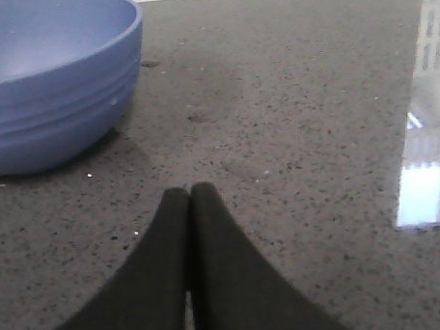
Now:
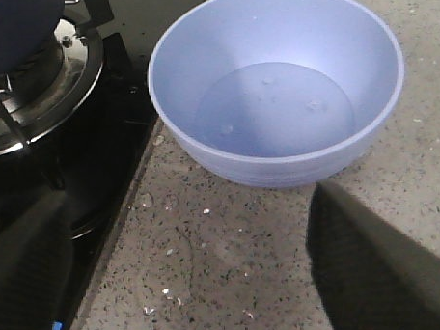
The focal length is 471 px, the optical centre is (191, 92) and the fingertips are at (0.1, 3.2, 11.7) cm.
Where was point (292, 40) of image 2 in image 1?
[48, 47]
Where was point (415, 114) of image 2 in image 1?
[186, 103]
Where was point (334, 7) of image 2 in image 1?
[87, 5]
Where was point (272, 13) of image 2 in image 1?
[30, 24]
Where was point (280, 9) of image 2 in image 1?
[37, 18]
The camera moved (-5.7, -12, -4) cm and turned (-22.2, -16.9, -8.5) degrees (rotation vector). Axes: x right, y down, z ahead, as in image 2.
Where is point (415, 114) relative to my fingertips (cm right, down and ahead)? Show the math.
In image 1: (186, 103)
Lens distortion: small
Without the rotation = (186, 103) rotated by (22.2, 16.9, 8.5) degrees = (348, -82)
Disparity in y = -82 − 114 = -196 px
Pixels from centre = -82 − 92 = -174 px
Depth = (focal length × move down − pixels from centre × move ahead) / disparity = (471 × (-12) − (-174) × (-4)) / (-196) = (-5652 − 696) / (-196) = -6348 / (-196) = 32.4 cm
Right of the camera ≈ 15.2 cm
Down from the camera ≈ 1.5 cm
From the fingertips = (right, down, depth) − fingertips = (15.2, 1.5, 32.4) − (0.1, 3.2, 11.7) = (15.1, -1.7, 20.7) cm
Between the fingers? no
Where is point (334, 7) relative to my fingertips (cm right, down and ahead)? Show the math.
In image 1: (87, 5)
Lens distortion: small
Without the rotation = (87, 5) rotated by (22.2, 16.9, 8.5) degrees = (255, -213)
Disparity in y = -213 − 7 = -220 px
Pixels from centre = -213 − 92 = -305 px
Depth = (focal length × move down − pixels from centre × move ahead) / disparity = (471 × (-12) − (-305) × (-4)) / (-220) = (-5652 − 1220) / (-220) = -6872 / (-220) = 31.2 cm
Right of the camera = (x − centre x) × depth / focal length = (334 − 191) × 31.2 / 471 = 9.5 cm
Down from the camera = (y − centre y) × depth / focal length = (7 − 92) × 31.2 / 471 = -5.6 cm
From the fingertips = (right, down, depth) − fingertips = (9.5, -5.6, 31.2) − (0.1, 3.2, 11.7) = (9.4, -8.8, 19.5) cm
Between the fingers? no
